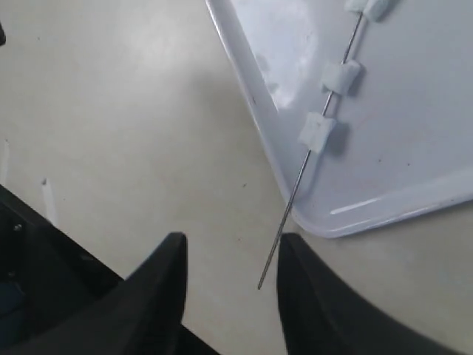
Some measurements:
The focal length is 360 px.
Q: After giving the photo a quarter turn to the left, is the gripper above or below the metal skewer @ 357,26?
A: Below.
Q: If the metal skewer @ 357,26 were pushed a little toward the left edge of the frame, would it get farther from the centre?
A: No.
